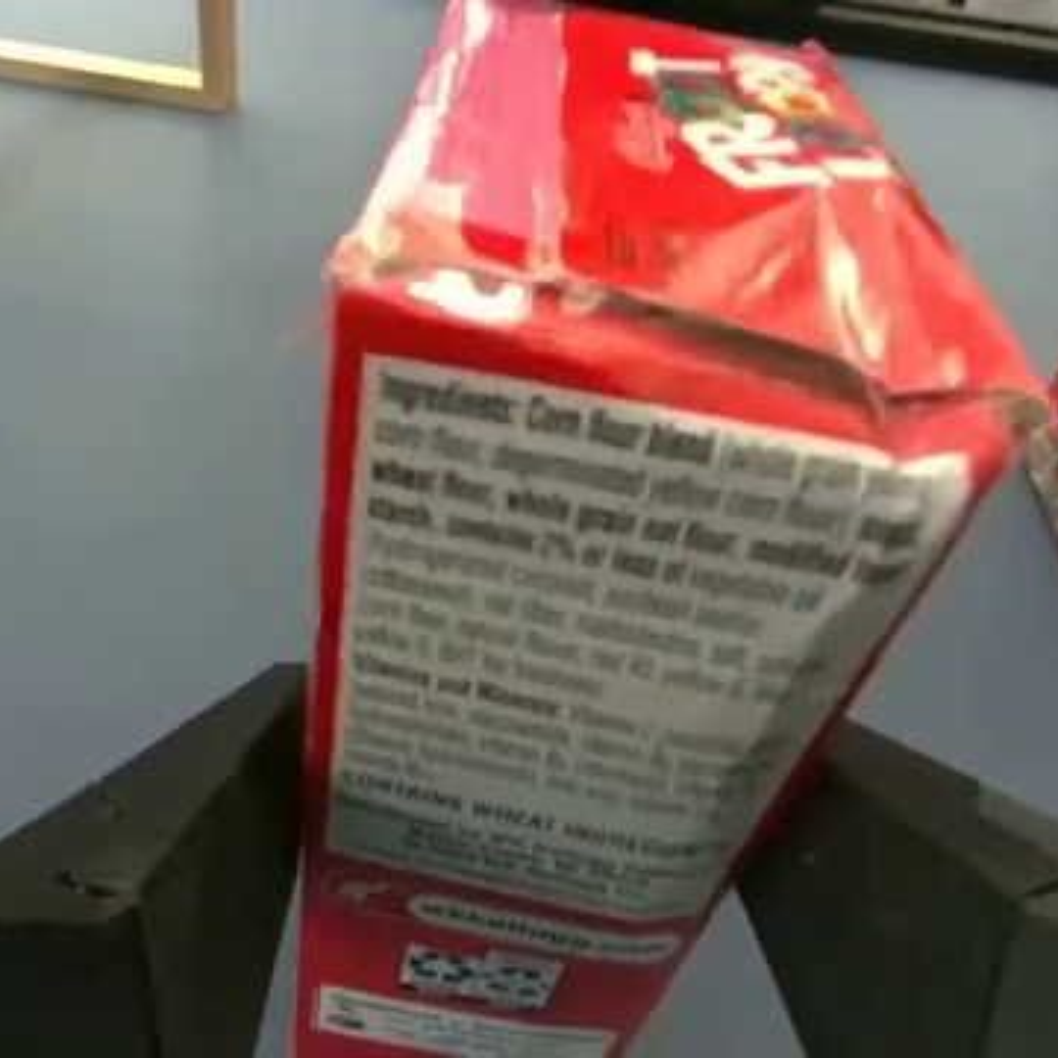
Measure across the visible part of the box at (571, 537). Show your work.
Physical size ≈ 3.8 cm
Edge pixels: (325, 525), (938, 557)
Apparent size = √((938 - 325)² + (557 - 525)²) = 614 px
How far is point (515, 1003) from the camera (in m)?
0.100
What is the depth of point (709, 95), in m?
0.077
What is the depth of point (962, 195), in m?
0.406
